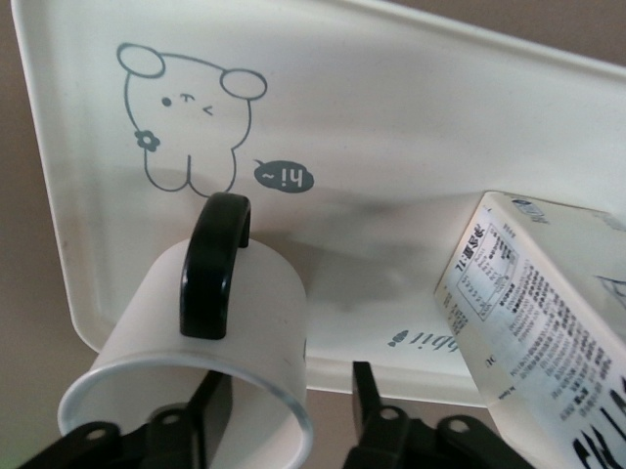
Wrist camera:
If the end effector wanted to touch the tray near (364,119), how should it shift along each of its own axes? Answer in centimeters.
right 3, then up 11, then forward 1
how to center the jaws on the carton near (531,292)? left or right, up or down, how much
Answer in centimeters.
right 9, then up 4
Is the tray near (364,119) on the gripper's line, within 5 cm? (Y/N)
N
